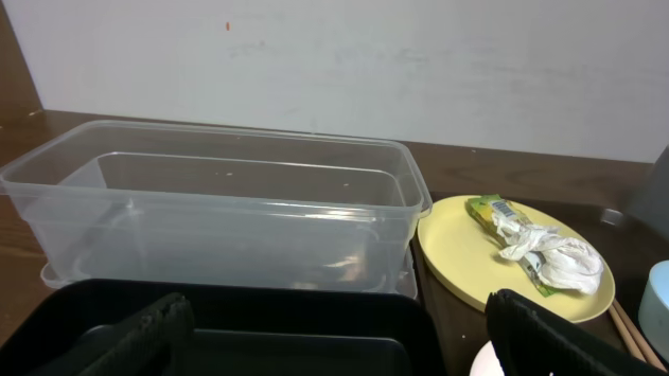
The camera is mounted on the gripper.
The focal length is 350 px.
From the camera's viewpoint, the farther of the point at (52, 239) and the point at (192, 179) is the point at (192, 179).
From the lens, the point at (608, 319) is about 30.1 centimeters away.
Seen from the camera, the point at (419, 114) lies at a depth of 58.4 centimeters.
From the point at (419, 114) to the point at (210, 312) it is 45.8 centimeters.
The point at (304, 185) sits 37.5 centimeters from the camera.
